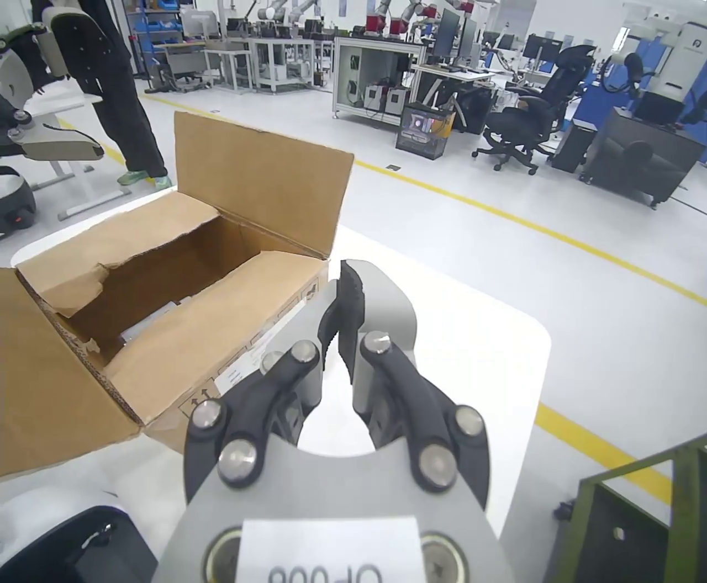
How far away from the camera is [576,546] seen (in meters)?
0.58

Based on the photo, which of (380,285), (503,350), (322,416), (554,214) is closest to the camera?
(380,285)

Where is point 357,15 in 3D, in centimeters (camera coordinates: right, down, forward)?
(32.6, -445.1, 407.2)

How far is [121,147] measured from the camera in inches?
66.37

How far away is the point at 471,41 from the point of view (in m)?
2.77

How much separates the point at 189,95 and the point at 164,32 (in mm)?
1211

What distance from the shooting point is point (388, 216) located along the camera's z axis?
1801 mm

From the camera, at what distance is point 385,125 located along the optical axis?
320.1cm

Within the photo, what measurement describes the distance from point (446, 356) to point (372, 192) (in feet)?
5.89

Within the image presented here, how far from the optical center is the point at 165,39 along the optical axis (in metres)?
3.91

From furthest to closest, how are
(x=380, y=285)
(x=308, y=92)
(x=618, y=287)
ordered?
(x=308, y=92)
(x=618, y=287)
(x=380, y=285)

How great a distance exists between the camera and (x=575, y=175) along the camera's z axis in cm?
259.8

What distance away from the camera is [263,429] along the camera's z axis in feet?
0.20

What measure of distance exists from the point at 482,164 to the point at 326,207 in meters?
2.91

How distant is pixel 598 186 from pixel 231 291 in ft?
11.85

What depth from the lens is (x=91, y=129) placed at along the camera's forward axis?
106.97 inches

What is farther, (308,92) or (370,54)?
(308,92)

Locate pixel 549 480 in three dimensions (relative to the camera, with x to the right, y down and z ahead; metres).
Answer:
(0.697, 0.644, 0.797)

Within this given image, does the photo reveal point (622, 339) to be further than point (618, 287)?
No

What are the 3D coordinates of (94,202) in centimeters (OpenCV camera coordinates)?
(-163.9, -55.5, 172.0)

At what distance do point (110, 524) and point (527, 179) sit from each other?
3291 millimetres

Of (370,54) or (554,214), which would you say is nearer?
(554,214)

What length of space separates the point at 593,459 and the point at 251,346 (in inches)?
50.40
